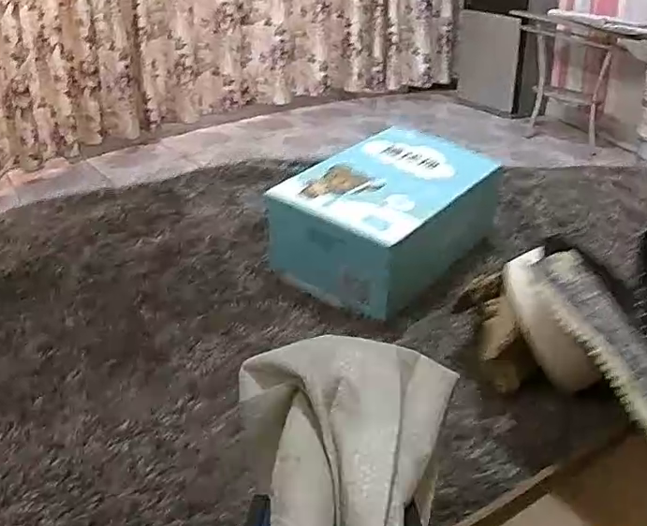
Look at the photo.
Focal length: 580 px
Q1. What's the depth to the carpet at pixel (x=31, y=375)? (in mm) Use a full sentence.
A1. The range from the camera to the carpet at pixel (x=31, y=375) is 223 mm.

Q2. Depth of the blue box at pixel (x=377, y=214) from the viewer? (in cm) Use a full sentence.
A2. The camera is separated from the blue box at pixel (x=377, y=214) by 25.2 cm.

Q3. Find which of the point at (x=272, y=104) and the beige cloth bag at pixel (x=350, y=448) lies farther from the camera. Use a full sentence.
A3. Comparing the beige cloth bag at pixel (x=350, y=448) and the point at (x=272, y=104), the more distant object is the point at (x=272, y=104).

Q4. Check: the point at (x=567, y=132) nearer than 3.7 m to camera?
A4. Yes.

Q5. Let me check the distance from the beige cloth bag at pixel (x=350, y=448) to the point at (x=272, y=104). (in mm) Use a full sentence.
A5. As the crow flies, the beige cloth bag at pixel (x=350, y=448) to the point at (x=272, y=104) is 2544 mm.

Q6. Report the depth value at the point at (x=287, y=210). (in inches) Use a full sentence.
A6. From where the picture was taken, the point at (x=287, y=210) is about 10.3 in away.

